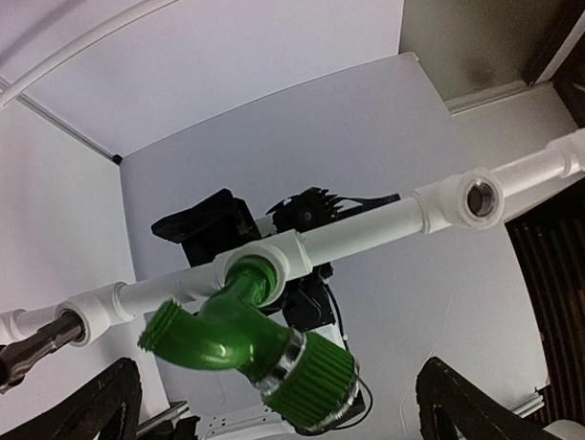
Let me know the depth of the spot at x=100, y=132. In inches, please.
Around 30.6 inches

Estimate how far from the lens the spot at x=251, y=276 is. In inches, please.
Around 6.7 inches

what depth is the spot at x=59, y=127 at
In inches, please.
Around 25.5 inches

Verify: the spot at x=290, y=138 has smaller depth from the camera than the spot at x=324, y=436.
No

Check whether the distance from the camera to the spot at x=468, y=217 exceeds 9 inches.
No

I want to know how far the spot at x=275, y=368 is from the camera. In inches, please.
Around 4.4 inches

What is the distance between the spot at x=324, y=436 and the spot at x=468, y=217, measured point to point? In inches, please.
Around 28.3 inches

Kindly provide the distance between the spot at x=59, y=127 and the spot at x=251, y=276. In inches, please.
Around 30.6 inches

